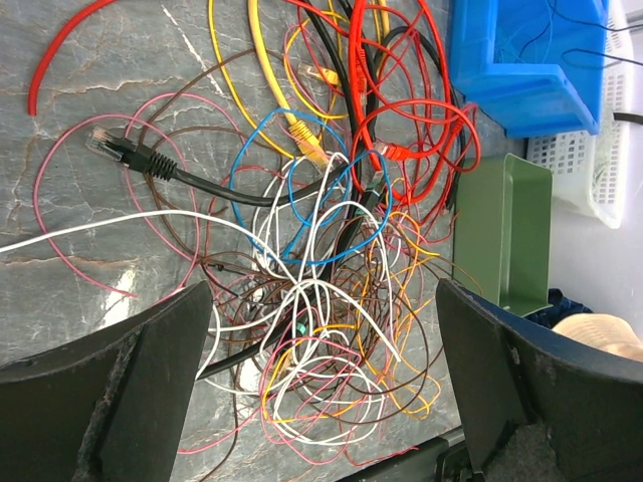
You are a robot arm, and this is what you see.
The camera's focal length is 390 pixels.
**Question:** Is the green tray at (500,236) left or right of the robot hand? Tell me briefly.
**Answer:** For the green tray, it's right.

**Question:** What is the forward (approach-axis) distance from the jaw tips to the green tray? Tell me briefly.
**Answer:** Around 20.5 centimetres forward.

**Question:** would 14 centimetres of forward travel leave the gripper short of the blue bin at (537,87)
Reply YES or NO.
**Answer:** YES

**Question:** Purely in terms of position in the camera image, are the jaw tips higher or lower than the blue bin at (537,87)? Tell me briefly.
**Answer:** In the camera image, the jaw tips appear lower than the blue bin at (537,87).

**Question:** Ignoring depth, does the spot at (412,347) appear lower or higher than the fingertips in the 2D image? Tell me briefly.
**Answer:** In the 2D image, the spot at (412,347) appears lower than the fingertips.

